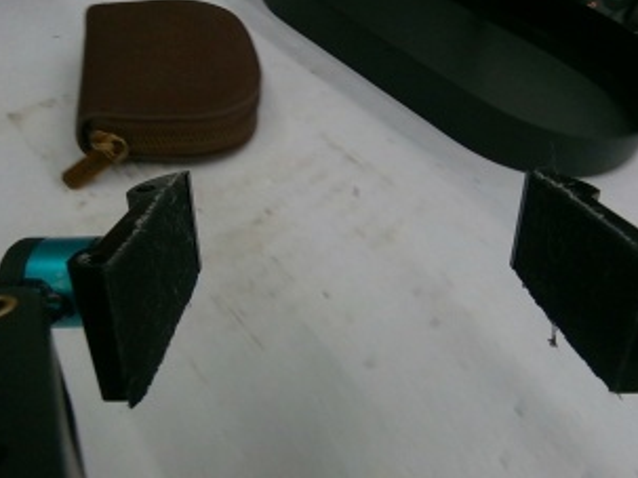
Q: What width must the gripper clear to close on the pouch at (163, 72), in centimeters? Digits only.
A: 7.7
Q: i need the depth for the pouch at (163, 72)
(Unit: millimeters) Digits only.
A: 214
